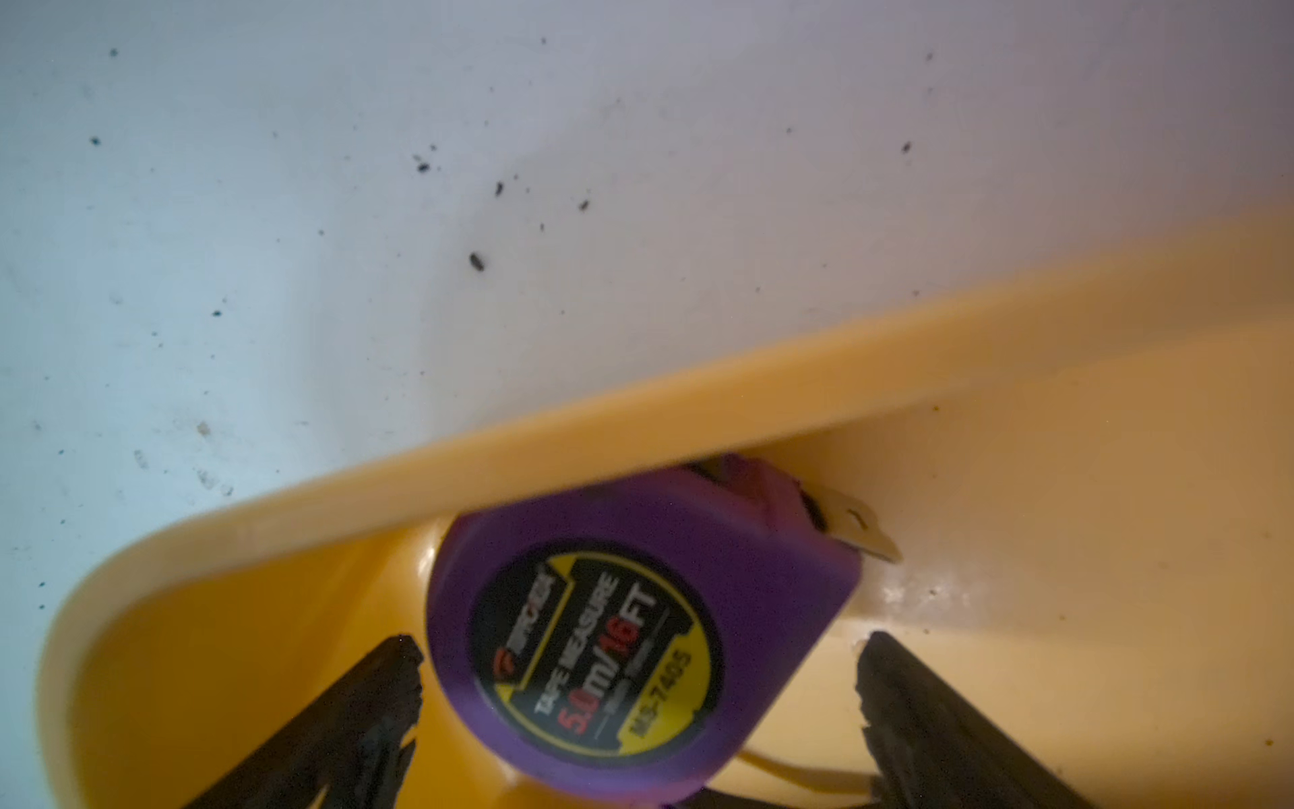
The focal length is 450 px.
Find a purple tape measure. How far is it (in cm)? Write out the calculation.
Pixel: (631, 608)
Edges: (522, 502), (771, 703)
Apparent span = √((771 - 522)² + (703 - 502)²) = 320 px
True span ≈ 5.3 cm
Depth = focal length × true span / apparent span = 450 × 5.3 / 320 = 7.5 cm
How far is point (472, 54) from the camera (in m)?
0.090
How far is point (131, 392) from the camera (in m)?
0.127
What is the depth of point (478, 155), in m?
0.095
